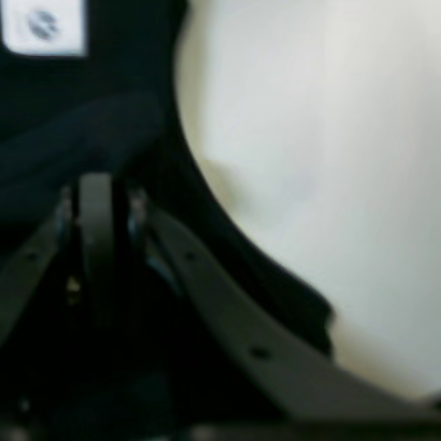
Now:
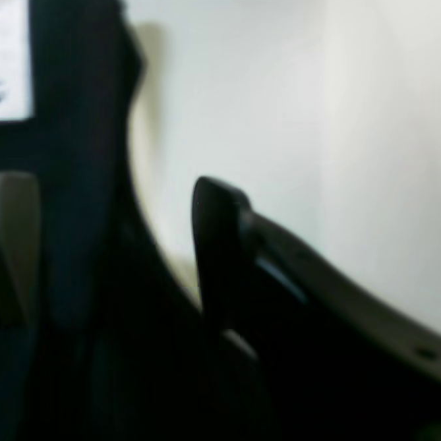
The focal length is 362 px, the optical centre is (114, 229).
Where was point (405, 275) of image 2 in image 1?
[399, 161]
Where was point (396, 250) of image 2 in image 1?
[391, 138]
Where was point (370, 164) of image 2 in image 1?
[368, 57]
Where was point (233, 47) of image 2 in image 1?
out of view
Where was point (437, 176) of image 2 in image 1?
[432, 70]
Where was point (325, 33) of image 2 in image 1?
out of view
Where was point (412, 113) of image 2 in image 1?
[410, 10]
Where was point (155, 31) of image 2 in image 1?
out of view
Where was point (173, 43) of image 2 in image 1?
out of view
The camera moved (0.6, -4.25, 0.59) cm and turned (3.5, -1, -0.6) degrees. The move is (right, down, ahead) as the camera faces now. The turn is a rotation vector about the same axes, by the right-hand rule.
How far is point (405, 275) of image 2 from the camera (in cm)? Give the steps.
Match in image 1: (399, 161)
Lens distortion: small
With the camera's turn undone = (399, 161) rotated by (-3.5, 1, 0.6) degrees = (407, 186)
Disparity in y = 186 - 275 = -89 px
Pixels from centre = 186 - 229 = -43 px
Depth = (focal length × move down - pixels from centre × move ahead) / disparity = (362 × (-4.25) - (-43) × 0.59) / (-89) = (-1538.5 - (-25.37)) / (-89) = -1513.13 / (-89) = 17.0 cm
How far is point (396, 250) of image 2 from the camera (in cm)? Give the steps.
Match in image 1: (391, 138)
Lens distortion: small
With the camera's turn undone = (391, 138) rotated by (-3.5, 1, 0.6) degrees = (398, 163)
Disparity in y = 163 - 250 = -87 px
Pixels from centre = 163 - 229 = -66 px
Depth = (focal length × move down - pixels from centre × move ahead) / disparity = (362 × (-4.25) - (-66) × 0.59) / (-87) = (-1538.5 - (-38.94)) / (-87) = -1499.56 / (-87) = 17.2 cm
